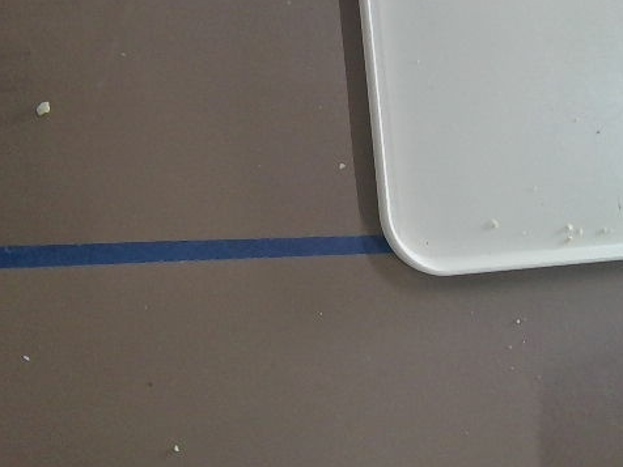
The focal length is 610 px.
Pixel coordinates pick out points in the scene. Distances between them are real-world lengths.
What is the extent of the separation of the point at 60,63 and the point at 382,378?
0.219m

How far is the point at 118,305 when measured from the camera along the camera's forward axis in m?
0.277

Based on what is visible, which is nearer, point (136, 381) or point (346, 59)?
point (136, 381)

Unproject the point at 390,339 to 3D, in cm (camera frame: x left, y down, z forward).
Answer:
(-4.1, 5.5, 32.0)

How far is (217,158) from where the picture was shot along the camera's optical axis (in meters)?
0.299

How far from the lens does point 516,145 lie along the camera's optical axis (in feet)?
1.177

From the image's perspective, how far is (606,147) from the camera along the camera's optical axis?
15.04 inches

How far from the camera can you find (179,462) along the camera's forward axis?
0.279 metres

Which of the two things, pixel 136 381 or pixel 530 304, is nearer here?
pixel 136 381

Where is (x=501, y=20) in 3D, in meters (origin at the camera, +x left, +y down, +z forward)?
(-0.116, -0.130, 0.365)

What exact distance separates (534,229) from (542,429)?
113mm

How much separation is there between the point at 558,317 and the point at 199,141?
22.8 cm

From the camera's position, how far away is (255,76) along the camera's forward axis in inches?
12.21

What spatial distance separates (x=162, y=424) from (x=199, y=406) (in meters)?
0.018

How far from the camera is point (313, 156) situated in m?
0.316

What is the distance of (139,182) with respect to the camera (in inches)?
11.24

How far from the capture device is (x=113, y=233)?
0.279m

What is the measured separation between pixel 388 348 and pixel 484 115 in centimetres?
14.7

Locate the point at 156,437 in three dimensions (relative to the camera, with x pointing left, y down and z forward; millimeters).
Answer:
(69, 91, 277)

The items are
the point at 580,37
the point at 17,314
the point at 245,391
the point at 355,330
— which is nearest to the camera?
the point at 17,314

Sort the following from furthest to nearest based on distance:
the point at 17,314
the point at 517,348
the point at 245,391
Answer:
the point at 517,348 > the point at 245,391 > the point at 17,314

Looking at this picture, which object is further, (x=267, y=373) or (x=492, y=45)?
(x=492, y=45)

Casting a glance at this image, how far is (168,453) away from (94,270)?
0.089 metres
